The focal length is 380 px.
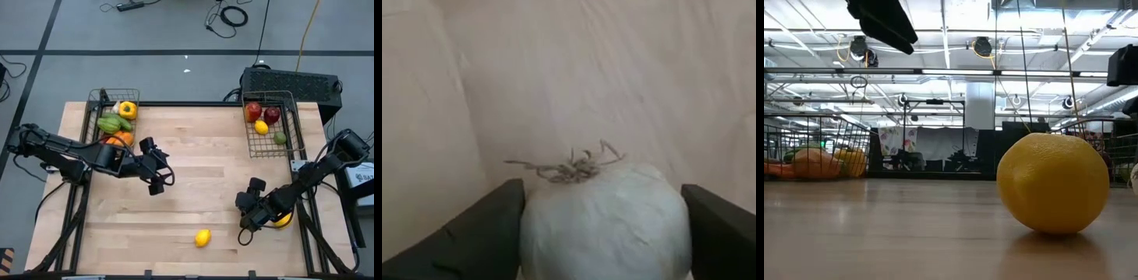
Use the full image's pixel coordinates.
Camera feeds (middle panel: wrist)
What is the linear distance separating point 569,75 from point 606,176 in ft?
0.16

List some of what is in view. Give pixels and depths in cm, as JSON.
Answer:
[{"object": "white garlic bulb", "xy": [602, 235], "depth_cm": 8.8}]

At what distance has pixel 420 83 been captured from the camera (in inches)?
5.01

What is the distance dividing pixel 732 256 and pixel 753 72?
0.09 m

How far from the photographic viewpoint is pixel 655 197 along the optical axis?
0.310 feet

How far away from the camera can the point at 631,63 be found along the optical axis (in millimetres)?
138

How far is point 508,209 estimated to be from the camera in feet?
0.28

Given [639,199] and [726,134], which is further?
[726,134]

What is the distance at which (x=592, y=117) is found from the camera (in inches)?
5.29

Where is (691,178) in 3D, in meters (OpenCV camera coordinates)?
(0.044, 0.014, 0.138)

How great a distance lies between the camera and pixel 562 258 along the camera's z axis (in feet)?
0.29

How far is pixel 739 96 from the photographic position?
14.3cm

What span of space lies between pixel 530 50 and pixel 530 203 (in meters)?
0.06

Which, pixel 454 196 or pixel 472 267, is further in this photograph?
pixel 454 196

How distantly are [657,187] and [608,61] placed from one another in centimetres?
5.7

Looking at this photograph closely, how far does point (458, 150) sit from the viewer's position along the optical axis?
12.7 cm

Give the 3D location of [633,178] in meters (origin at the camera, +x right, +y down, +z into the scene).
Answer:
(0.016, 0.010, 0.097)

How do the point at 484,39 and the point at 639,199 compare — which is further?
the point at 484,39
